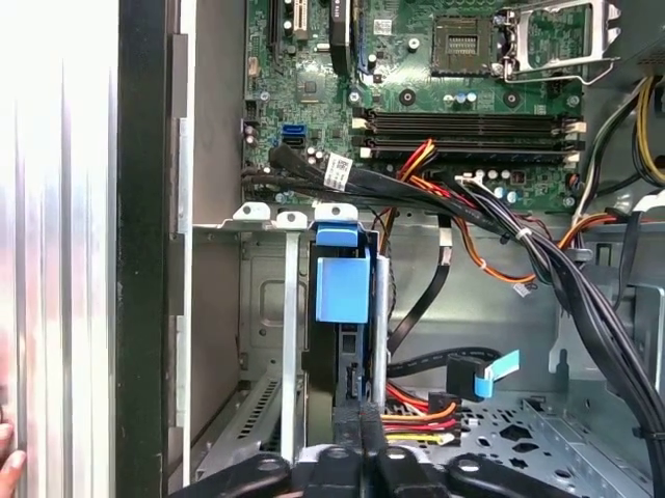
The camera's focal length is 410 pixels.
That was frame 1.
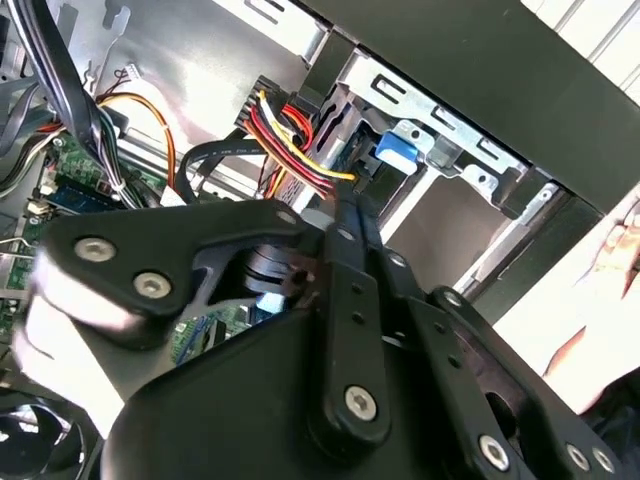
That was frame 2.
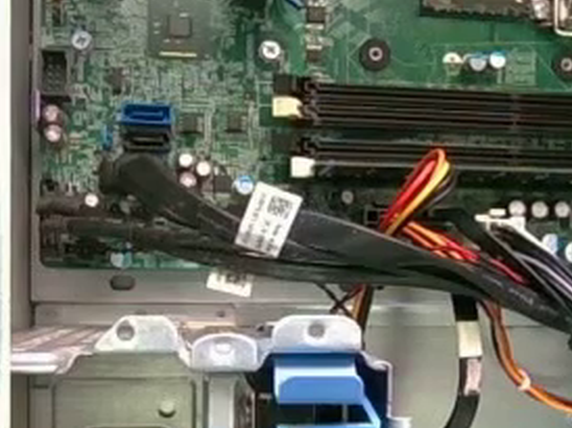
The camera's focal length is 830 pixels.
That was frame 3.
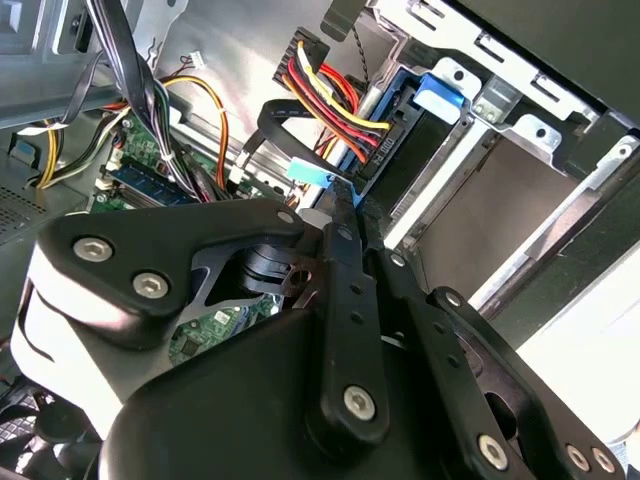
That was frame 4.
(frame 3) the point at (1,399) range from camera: 6 inches
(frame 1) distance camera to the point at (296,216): 7 inches
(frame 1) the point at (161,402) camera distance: 6 inches
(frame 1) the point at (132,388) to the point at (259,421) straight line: 4 inches
